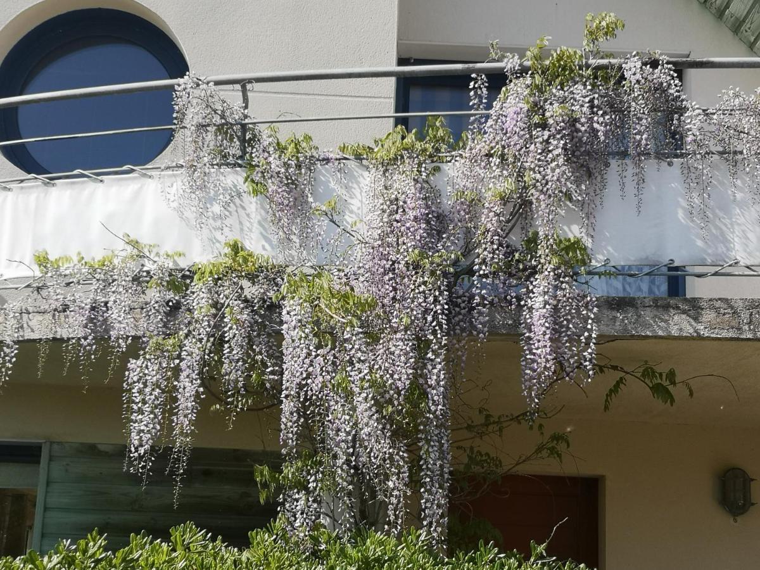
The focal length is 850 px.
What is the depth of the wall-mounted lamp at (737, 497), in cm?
625.8
